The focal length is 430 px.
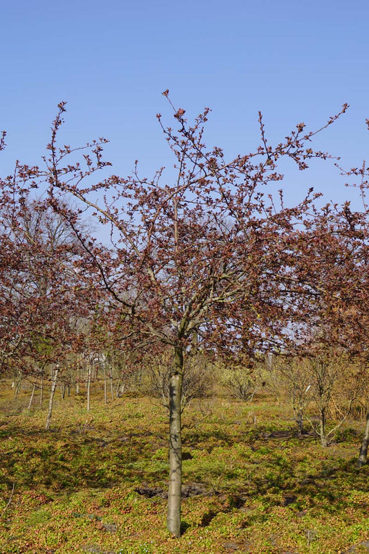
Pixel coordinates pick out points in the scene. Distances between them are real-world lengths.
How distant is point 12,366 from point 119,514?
11.8 ft

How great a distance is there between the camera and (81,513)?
8.48 metres

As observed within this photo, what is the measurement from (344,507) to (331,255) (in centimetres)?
548

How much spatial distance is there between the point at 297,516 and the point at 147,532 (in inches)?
118

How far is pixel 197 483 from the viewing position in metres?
10.5

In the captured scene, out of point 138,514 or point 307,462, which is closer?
point 138,514

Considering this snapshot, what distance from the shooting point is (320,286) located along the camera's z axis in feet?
22.2

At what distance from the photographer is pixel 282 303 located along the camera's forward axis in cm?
737

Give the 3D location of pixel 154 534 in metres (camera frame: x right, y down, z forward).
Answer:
(-0.51, 4.44, 7.43)

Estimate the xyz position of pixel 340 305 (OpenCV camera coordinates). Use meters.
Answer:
(2.27, 0.41, 6.25)

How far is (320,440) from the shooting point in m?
14.6

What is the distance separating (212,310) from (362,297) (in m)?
2.21

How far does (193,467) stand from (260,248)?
306 inches

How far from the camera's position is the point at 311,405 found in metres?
21.9

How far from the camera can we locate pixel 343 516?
323 inches

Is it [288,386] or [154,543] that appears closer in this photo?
[154,543]

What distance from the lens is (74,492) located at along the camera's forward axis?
9.96m

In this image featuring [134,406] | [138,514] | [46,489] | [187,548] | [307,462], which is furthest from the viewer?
[134,406]

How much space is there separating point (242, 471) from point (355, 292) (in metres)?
7.01

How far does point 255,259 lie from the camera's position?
6285 mm

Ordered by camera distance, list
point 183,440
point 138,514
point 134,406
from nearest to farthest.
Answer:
point 138,514 < point 183,440 < point 134,406

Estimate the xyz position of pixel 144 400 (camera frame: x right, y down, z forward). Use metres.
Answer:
(-2.42, 7.45, 25.92)

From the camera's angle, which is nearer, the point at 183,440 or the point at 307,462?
the point at 307,462
